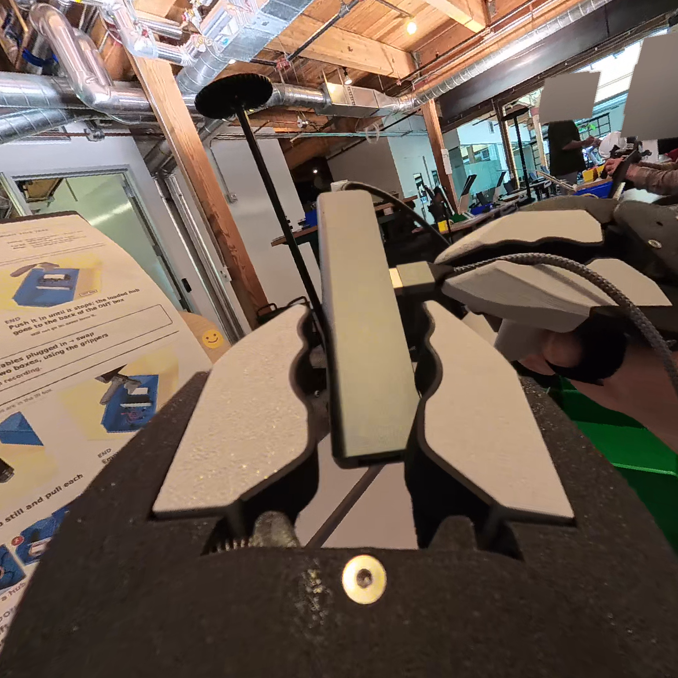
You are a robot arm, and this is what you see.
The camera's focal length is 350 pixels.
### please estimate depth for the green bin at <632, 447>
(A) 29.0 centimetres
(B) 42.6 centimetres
(B) 42.6 centimetres

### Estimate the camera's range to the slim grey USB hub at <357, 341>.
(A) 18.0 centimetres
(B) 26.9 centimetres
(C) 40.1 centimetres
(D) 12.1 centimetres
(D) 12.1 centimetres

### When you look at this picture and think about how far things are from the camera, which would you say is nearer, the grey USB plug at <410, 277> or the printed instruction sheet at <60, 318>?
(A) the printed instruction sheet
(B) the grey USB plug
(B) the grey USB plug

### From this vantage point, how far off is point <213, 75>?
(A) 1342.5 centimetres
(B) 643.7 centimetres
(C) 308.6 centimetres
(C) 308.6 centimetres

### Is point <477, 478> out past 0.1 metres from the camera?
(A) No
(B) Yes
(A) No

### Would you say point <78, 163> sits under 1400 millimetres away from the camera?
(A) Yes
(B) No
(B) No

